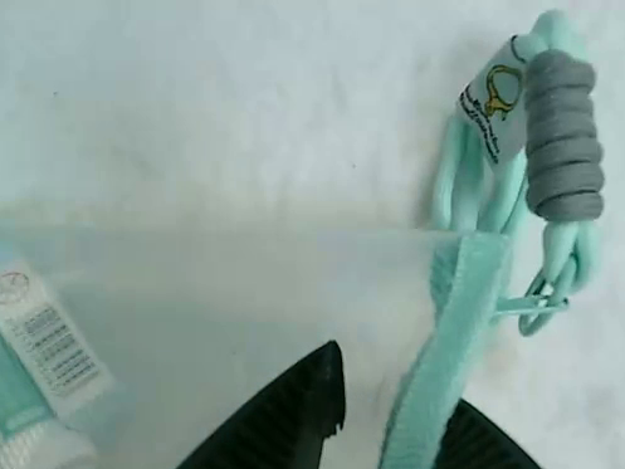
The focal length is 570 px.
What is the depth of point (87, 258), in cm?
18.0
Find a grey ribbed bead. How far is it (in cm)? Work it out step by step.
Location: (565, 126)
Endpoints: (527, 137), (596, 135)
Size in pixels = sqrt((596 - 527)^2 + (137 - 135)^2) = 69 px
Physical size ≈ 1.5 cm
Distance = focal length * physical size / size in pixels = 570 * 1.5 / 69 = 12.4 cm
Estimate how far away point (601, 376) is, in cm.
17.1
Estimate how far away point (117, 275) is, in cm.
16.7
